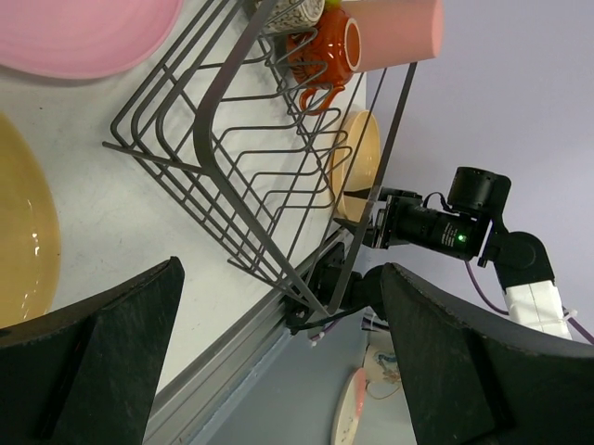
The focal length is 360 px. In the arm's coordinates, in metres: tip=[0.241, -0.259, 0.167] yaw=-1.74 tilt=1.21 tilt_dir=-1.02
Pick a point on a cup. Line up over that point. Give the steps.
Cup: at (325, 59)
Where the gripper would land: (56, 226)
Gap right in the image: about 0.231 m
Gap up in the image: about 0.134 m
Image right, in the arm's axes = (cos(yaw), sin(yaw)) = (cos(-1.74), sin(-1.74)) = (-0.168, -0.986)
Image up, in the arm's axes = (-sin(yaw), cos(yaw)) = (0.986, -0.168)
Move = gap right * image right + gap up * image up = 0.231 * (-0.168, -0.986) + 0.134 * (0.986, -0.168) = (0.093, -0.250) m
Target = tip + move = (0.241, -0.259) + (0.093, -0.250) = (0.334, -0.509) m
Distance to move = sqrt(0.093^2 + (-0.250)^2) = 0.267 m
Lined up to begin with (within 0.02 m)? 0.267 >= 0.02, so no
